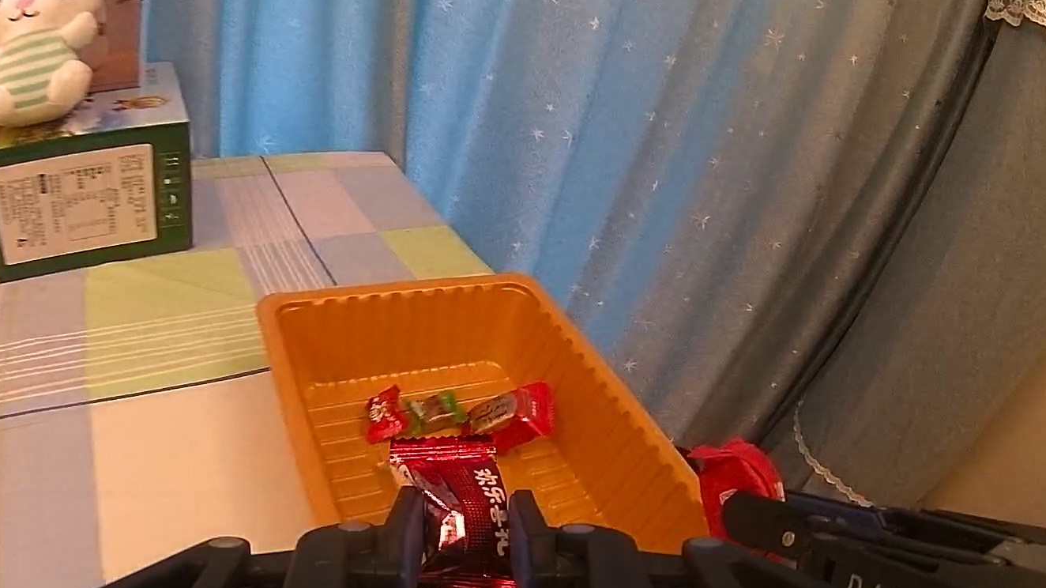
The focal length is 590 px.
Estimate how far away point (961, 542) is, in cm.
14.6
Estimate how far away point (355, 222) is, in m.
0.610
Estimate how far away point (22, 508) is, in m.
0.279
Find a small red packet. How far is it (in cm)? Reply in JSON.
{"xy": [517, 416], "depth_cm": 37.9}
